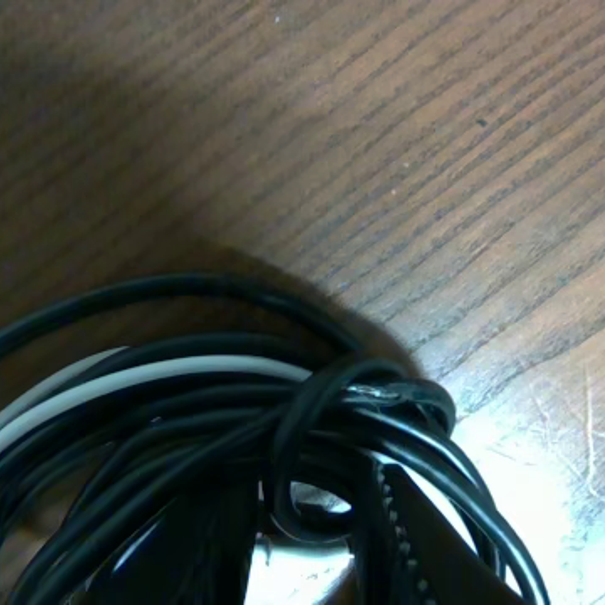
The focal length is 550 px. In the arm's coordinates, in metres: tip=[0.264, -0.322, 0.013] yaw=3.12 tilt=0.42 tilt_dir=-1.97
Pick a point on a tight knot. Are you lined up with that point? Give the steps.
Tight knot: pixel (350, 395)
Going straight down, the gripper lands at: (292, 479)
Gap right in the picture ≈ 0.012 m
Gap up in the picture ≈ 0.014 m
Picture right, in the arm's axes = (cos(yaw), sin(yaw)) = (cos(3.12), sin(3.12)) = (-1.000, 0.022)
Picture up, in the arm's axes = (-sin(yaw), cos(yaw)) = (-0.022, -1.000)
Move = gap right × picture right + gap up × picture up = 0.012 × (-1.000, 0.022) + 0.014 × (-0.022, -1.000) = (-0.012, -0.014) m
New position = tip + move = (0.264, -0.322) + (-0.012, -0.014) = (0.252, -0.336) m
Distance to move = √((-0.012)² + (-0.014)²) = 0.018 m
Lined up (within 0.02 m)? 0.018 < 0.02, so yes
